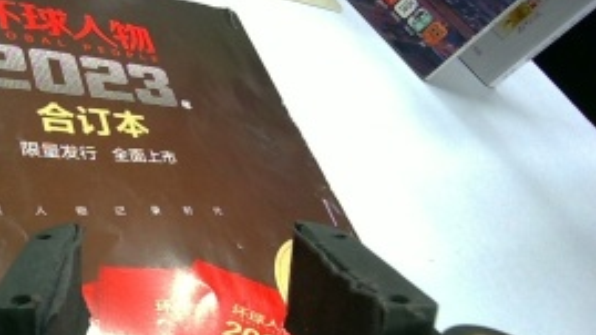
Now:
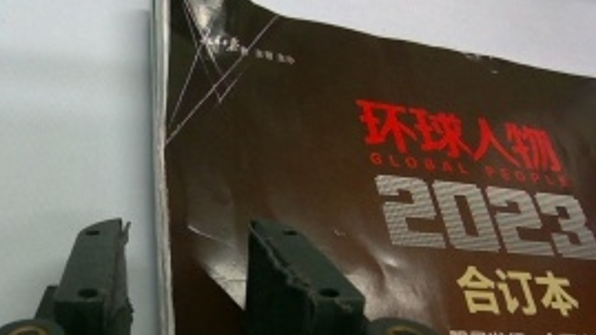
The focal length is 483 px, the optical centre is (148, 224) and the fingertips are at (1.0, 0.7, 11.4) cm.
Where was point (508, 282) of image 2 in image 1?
[87, 115]
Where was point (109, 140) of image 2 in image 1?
out of view
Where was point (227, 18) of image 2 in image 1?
out of view
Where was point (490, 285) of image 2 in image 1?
[69, 115]
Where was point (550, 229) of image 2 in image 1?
[135, 85]
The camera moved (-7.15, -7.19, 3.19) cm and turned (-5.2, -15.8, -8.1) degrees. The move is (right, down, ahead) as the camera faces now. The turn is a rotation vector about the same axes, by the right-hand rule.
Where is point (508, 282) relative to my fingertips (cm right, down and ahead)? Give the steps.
In image 1: (87, 115)
Lens distortion: small
Without the rotation = (87, 115) rotated by (5.2, 15.8, 8.1) degrees = (241, 68)
Shift in x = 241 - 508 = -267 px
Pixels from centre = 241 - 148 = 93 px
Depth = (focal length · move right - pixels from centre · move ahead) / shift = (483 · (-7.15) - 93 · 3.19) / (-267) = (-3453.45 - 296.67) / (-267) = -3750.12 / (-267) = 14.0 cm
Right of the camera ≈ 10.6 cm
Down from the camera ≈ 1.7 cm
Offset = (right, down, depth) - fingertips = (10.6, 1.7, 14.0) - (1.0, 0.7, 11.4) = (9.6, 1.0, 2.6) cm
Would the fingertips close on that exact spot? no
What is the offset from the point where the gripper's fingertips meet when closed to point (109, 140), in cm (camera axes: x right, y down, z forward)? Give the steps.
In image 1: out of view, so can't triangulate
Estimated depth ≈ 12.9 cm
Right of the camera = (x - centre x) · depth / focal length = (109 - 148) · 12.9 / 483 = -1.0 cm
Down from the camera = (y - centre y) · depth / focal length = (140 - 224) · 12.9 / 483 = -2.2 cm
Offset = (right, down, depth) - fingertips = (-1.0, -2.2, 12.9) - (1.0, 0.7, 11.4) = (-2.0, -2.9, 1.5) cm
Would the fingertips close on that exact spot? no
